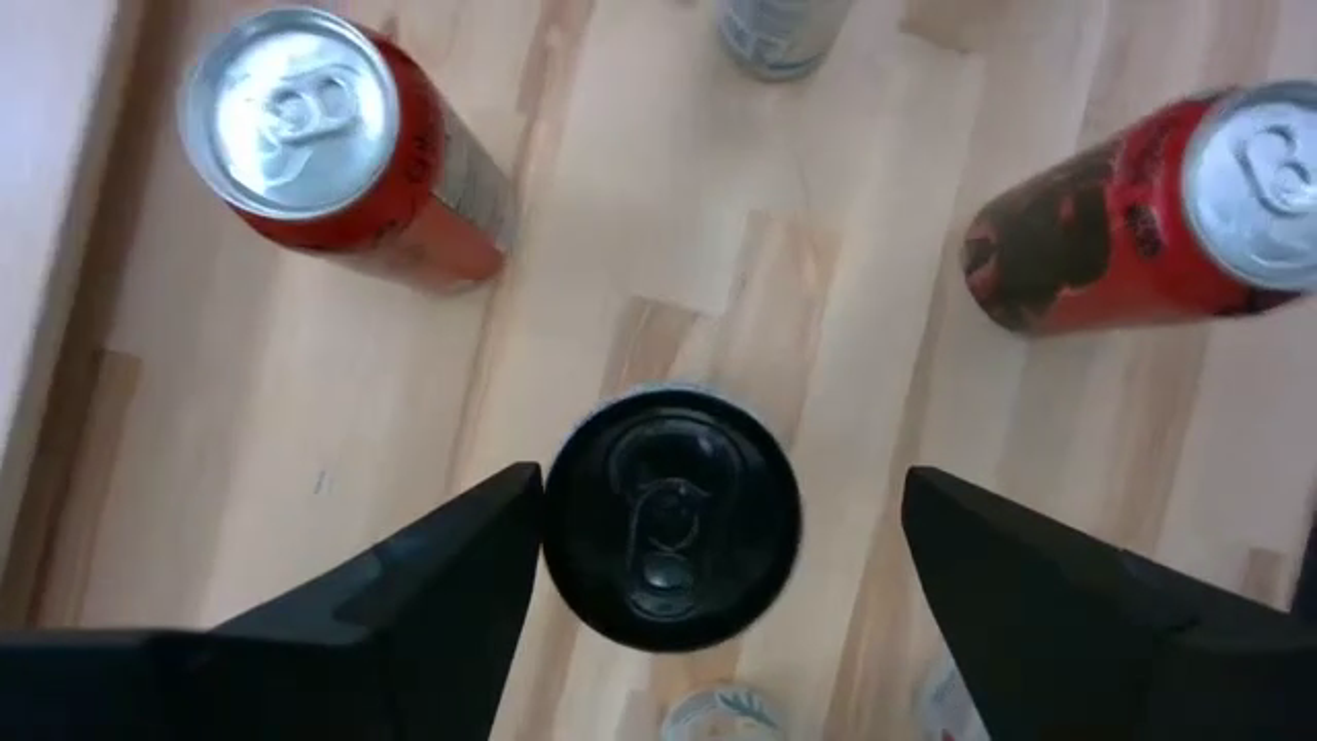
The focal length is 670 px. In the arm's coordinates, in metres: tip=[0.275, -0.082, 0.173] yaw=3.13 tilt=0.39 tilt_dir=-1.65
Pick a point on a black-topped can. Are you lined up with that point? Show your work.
Black-topped can: pixel (671, 513)
Where the gripper would land: (716, 481)
Offset right in the picture ≈ -0.009 m
Offset up in the picture ≈ -0.006 m
Picture right, in the arm's axes = (cos(yaw), sin(yaw)) = (cos(3.13), sin(3.13)) = (-1.000, 0.012)
Picture up, in the arm's axes = (-sin(yaw), cos(yaw)) = (-0.012, -1.000)
Move = offset right × picture right + offset up × picture up = -0.009 × (-1.000, 0.012) + (-0.006) × (-0.012, -1.000) = (0.009, 0.006) m
New position = tip + move = (0.275, -0.082) + (0.009, 0.006) = (0.284, -0.076) m
Length of the move = √(0.009² + 0.006²) = 0.011 m
Lined up (within 0.02 m)? 0.011 < 0.02, so yes
